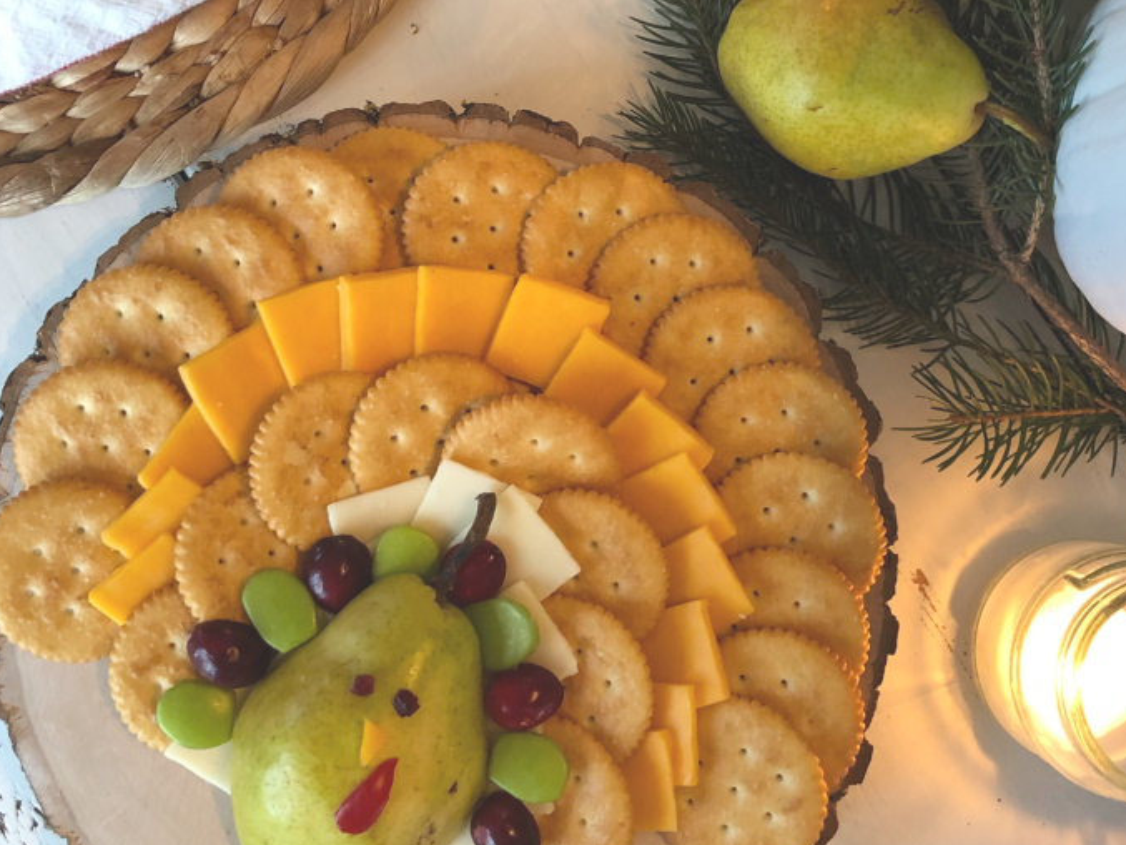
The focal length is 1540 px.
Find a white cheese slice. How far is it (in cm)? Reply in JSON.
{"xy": [529, 544], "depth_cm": 40.9}
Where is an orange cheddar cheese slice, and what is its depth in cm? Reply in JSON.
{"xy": [237, 386], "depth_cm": 41.5}
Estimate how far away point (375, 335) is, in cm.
42.2
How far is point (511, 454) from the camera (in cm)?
41.4
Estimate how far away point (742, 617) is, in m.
0.42
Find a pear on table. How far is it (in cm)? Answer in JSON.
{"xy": [849, 70], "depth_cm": 40.5}
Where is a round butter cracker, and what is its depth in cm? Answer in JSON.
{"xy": [50, 568], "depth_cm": 41.3}
